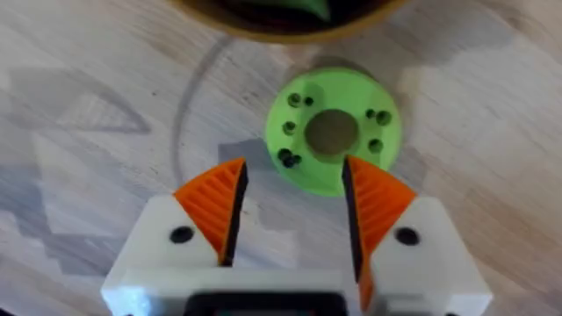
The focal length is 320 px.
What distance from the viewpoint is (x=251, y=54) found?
0.218m

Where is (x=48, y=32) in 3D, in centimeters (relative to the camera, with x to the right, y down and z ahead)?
(-16.3, -8.3, 22.2)

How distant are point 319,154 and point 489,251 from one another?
0.162 meters

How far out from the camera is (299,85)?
205mm

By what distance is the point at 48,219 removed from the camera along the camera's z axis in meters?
0.272

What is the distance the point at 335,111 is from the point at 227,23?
115 millimetres

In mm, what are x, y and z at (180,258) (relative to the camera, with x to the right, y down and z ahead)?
(-43, 44, 133)

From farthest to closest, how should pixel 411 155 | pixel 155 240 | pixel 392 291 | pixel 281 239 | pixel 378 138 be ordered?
pixel 281 239, pixel 411 155, pixel 378 138, pixel 155 240, pixel 392 291

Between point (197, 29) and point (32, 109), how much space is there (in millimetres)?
142

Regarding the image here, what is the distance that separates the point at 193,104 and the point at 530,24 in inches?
8.96

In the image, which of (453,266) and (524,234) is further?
(524,234)

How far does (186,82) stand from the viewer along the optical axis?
22.7 centimetres

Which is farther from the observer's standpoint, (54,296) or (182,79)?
(54,296)

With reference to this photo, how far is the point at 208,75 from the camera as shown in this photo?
22.4 cm

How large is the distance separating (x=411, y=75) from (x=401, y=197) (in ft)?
0.298

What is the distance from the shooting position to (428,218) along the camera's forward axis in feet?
0.530

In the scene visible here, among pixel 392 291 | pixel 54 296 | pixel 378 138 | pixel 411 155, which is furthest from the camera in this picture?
pixel 54 296

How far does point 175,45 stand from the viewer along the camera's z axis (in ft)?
0.720

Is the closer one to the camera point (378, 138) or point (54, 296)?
point (378, 138)

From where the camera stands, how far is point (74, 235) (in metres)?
0.276

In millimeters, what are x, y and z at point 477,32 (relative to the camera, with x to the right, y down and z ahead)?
(124, -78, 206)

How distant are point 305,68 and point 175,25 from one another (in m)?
0.092

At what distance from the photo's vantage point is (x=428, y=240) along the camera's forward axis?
0.480 feet
